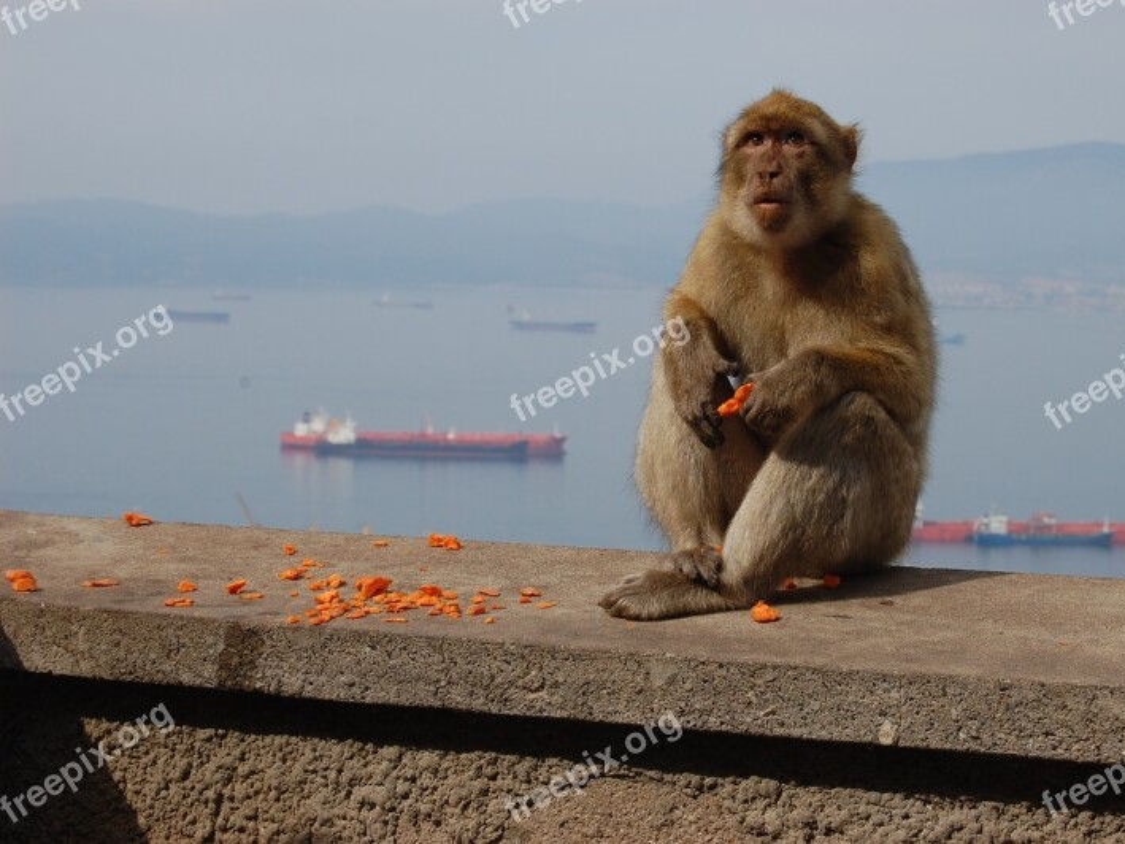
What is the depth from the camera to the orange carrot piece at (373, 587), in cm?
434.4
